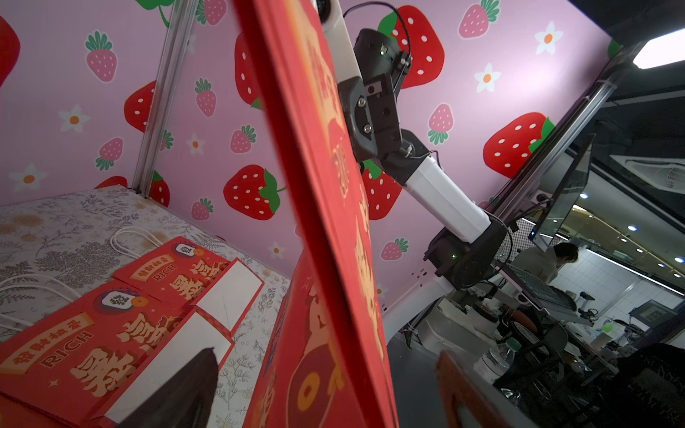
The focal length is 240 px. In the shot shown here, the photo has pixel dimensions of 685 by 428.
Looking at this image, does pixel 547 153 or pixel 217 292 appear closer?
pixel 217 292

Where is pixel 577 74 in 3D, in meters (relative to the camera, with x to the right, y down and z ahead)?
(0.566, -0.321, 0.556)

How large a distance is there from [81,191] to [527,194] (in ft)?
3.788

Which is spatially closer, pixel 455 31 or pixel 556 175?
pixel 455 31

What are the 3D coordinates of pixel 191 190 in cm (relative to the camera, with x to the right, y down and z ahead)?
(-45.9, -9.5, 76.7)

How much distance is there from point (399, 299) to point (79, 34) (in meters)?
0.798

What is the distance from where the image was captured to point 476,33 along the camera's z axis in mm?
554

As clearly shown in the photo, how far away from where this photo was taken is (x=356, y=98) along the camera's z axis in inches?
7.65

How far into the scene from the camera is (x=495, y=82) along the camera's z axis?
22.78 inches

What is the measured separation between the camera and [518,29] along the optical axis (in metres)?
0.542

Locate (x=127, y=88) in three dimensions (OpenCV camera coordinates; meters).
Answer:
(-0.515, -0.313, 0.596)

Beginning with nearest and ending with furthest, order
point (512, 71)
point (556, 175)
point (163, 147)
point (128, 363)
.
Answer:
point (128, 363)
point (512, 71)
point (556, 175)
point (163, 147)

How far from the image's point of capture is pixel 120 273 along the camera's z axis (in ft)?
1.585

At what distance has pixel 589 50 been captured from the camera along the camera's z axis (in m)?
0.540

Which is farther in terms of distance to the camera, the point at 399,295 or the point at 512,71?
the point at 512,71

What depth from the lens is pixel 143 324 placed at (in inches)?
16.75

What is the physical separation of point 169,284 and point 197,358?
0.540m

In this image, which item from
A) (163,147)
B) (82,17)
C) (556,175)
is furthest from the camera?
(163,147)

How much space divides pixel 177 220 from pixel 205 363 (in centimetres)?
75.1

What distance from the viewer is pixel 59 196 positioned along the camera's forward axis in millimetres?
567

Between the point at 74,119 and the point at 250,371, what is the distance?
0.634m

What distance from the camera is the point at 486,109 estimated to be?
599 mm

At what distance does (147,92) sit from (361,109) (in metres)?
0.736
